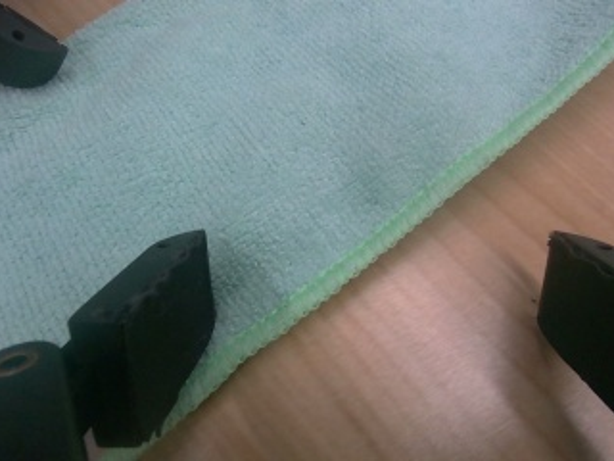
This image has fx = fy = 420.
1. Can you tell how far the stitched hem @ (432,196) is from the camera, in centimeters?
That's 9.6 centimeters.
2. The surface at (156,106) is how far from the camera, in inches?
Around 4.6 inches.
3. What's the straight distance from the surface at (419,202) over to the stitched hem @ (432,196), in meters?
Close to 0.004 meters.
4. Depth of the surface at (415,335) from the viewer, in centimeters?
Close to 9.8 centimeters.
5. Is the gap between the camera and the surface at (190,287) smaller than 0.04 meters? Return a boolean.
false
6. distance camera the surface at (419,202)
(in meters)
Roughly 0.095 meters.
